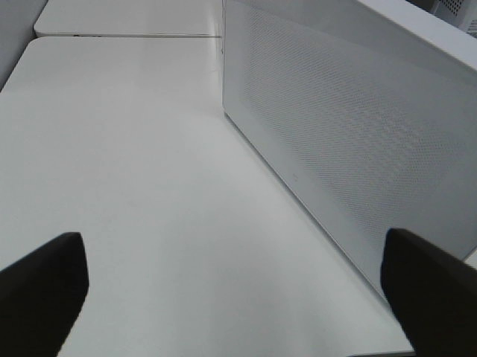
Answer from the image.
from the fingertips, is the microwave at (350, 141) under 400 mm away
Options: Yes | No
=> Yes
